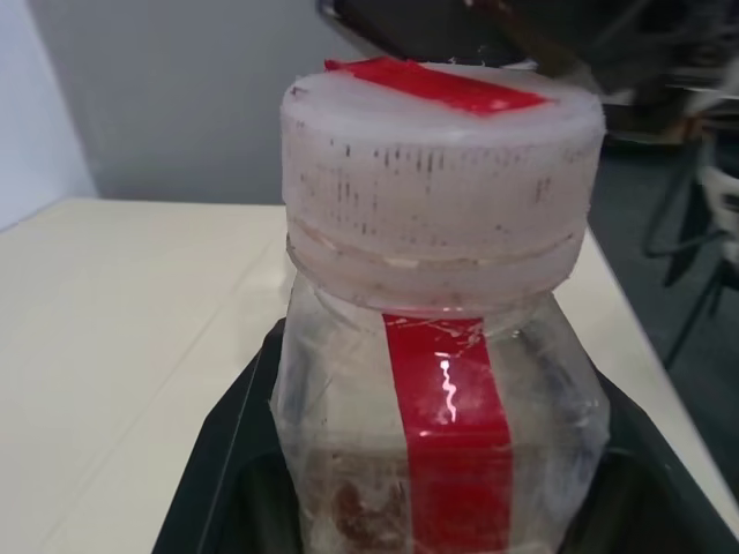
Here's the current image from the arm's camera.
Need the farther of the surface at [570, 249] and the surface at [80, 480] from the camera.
The surface at [80, 480]
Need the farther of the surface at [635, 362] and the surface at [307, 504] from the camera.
The surface at [635, 362]
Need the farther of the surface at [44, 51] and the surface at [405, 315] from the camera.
The surface at [44, 51]
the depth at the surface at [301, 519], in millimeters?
63 mm
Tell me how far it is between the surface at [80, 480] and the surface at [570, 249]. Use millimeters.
328 mm
